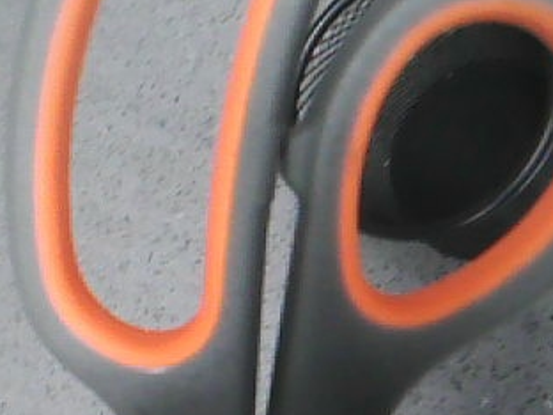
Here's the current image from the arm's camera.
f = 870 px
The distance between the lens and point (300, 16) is 10.7 centimetres.
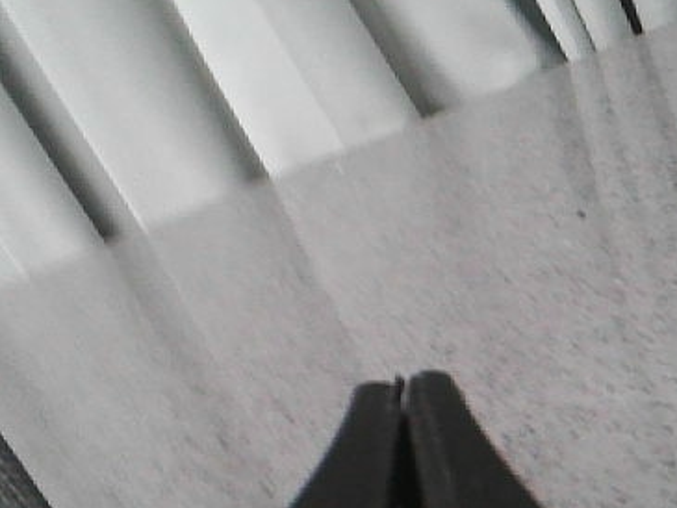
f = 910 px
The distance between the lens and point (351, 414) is 10.2 centimetres.
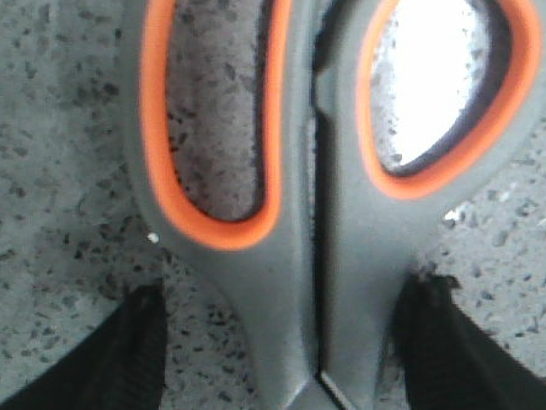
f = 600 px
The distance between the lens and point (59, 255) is 12.6 centimetres.
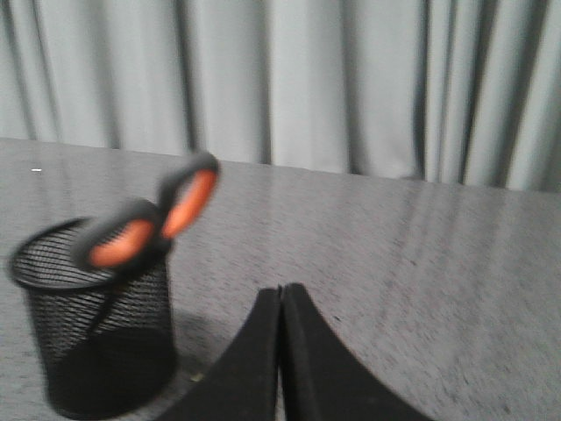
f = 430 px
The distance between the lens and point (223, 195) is 58.3 centimetres.
